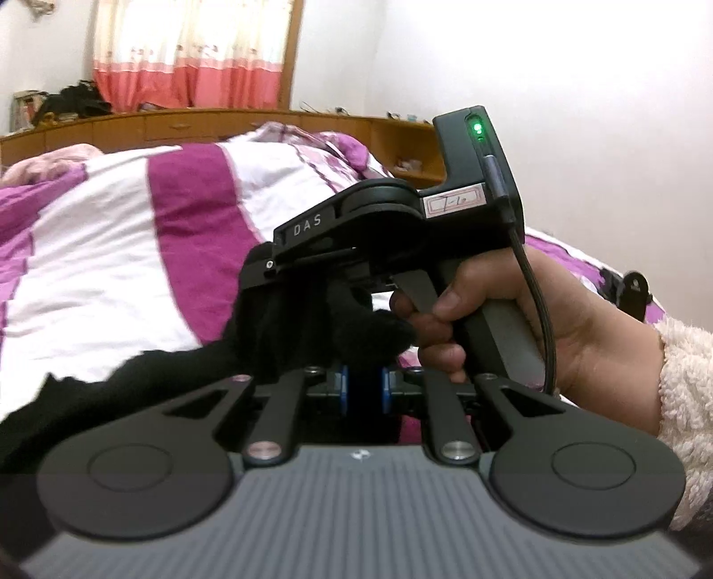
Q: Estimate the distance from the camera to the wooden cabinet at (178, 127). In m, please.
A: 1.86 m
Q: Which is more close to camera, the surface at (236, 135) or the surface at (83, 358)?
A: the surface at (83, 358)
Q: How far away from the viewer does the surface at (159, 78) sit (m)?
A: 1.85 m
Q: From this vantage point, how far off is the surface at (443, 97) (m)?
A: 2.14 m
